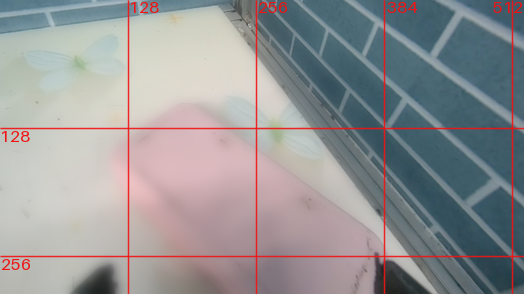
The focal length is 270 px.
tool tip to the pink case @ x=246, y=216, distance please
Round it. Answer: 9 cm
